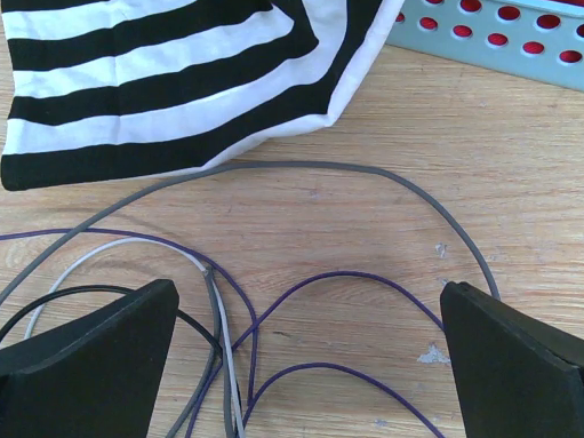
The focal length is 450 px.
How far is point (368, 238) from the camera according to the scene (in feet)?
0.612

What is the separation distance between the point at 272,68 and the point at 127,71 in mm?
75

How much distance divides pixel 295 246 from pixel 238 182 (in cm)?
4.1

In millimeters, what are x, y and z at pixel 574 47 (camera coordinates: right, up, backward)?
(110, 67, -171)

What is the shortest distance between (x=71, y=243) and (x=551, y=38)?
22.0 centimetres

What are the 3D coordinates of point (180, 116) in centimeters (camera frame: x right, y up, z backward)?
(-5.3, 4.9, -21.3)

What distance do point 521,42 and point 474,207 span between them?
0.226 ft

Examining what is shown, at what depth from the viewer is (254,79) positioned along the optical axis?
8.43 inches

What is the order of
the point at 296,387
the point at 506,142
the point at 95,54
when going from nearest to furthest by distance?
the point at 296,387, the point at 506,142, the point at 95,54

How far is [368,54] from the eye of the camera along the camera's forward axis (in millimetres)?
158

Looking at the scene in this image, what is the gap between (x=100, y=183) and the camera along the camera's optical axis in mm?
212

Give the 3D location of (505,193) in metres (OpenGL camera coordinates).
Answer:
(0.090, 0.011, -0.185)

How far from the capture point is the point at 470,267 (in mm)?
177

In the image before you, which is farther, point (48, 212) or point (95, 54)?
point (95, 54)

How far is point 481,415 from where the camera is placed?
109mm

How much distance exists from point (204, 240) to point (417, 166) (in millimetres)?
99

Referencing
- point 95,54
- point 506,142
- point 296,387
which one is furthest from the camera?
point 95,54

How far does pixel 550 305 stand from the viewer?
168mm

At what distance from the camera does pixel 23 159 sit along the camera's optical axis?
0.201 metres

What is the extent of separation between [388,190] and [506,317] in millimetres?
98

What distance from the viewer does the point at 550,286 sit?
170 millimetres

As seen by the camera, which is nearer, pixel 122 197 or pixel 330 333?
pixel 330 333
